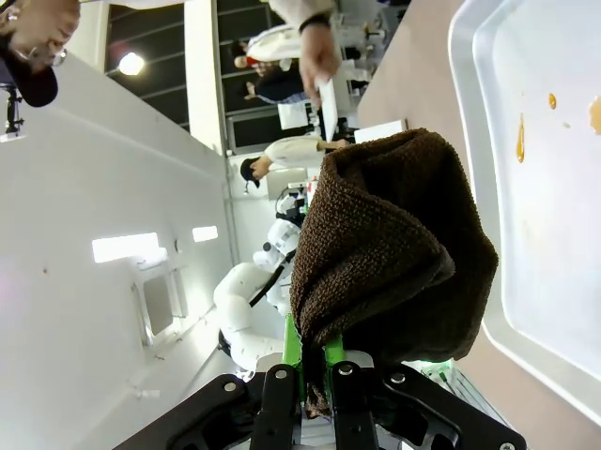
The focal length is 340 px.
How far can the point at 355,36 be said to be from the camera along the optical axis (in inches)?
122.18

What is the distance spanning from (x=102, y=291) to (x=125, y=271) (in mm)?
373

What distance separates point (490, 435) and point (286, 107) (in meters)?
5.445

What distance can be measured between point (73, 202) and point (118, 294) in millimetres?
817

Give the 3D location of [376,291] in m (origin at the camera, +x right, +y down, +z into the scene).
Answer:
(0.026, 0.020, 0.113)

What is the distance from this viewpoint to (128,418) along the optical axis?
2.059 meters

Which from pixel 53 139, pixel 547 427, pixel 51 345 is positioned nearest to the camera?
pixel 547 427

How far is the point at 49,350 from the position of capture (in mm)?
1516

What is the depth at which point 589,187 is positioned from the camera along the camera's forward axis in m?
0.187

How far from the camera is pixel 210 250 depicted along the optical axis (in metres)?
4.722

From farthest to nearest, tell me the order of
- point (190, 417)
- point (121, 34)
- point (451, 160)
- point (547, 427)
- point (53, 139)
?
1. point (121, 34)
2. point (53, 139)
3. point (547, 427)
4. point (451, 160)
5. point (190, 417)

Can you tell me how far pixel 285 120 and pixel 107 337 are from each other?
414.5 cm

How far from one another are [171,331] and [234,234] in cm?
262.6

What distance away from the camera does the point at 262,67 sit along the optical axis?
3830 millimetres

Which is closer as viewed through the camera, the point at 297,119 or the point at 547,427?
the point at 547,427

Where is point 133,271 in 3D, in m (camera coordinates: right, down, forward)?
(-1.418, 0.340, 2.694)

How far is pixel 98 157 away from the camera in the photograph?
2.345m

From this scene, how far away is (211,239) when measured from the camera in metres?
4.843

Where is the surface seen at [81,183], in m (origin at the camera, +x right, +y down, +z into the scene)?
(-1.566, -0.348, 2.100)

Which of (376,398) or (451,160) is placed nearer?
(376,398)

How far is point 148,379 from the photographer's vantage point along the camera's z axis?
8.253 feet

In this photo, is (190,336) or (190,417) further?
(190,336)

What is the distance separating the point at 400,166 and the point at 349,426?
0.085 m
